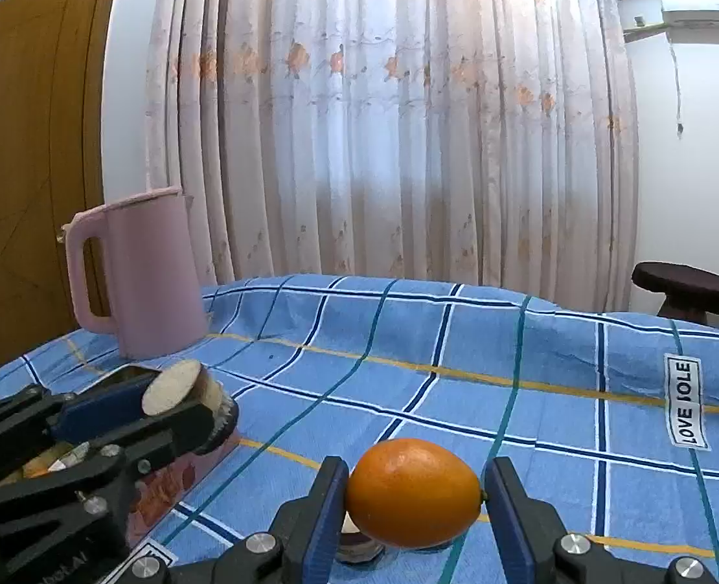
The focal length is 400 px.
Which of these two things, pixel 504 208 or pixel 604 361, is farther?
pixel 504 208

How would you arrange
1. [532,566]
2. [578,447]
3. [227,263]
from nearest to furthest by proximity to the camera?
[532,566] < [578,447] < [227,263]

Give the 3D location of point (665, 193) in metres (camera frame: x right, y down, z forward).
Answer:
(1.773, -0.691, 1.818)

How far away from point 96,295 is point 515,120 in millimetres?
1647

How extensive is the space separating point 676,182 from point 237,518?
259.6 cm

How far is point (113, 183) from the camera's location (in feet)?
3.232

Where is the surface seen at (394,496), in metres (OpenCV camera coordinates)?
(0.008, 0.054, 0.096)

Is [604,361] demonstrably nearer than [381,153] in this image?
Yes

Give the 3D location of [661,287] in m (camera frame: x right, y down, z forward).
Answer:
(1.409, -0.088, 1.490)

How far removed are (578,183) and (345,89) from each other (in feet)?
4.187

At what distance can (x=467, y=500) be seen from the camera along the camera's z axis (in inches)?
3.78

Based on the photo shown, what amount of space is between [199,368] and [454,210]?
1.358m

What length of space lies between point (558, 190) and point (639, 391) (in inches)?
67.60

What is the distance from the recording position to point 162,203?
0.460 m

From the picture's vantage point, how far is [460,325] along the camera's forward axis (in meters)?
0.376

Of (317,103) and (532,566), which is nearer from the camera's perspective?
(532,566)

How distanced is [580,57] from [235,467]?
2235 mm

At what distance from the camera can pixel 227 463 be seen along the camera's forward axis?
0.255m

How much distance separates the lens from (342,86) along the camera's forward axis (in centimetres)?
116.5

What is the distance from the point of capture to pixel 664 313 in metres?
1.539

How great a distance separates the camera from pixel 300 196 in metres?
1.162

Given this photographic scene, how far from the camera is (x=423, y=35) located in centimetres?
122.5

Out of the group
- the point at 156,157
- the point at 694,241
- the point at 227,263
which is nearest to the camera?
the point at 156,157
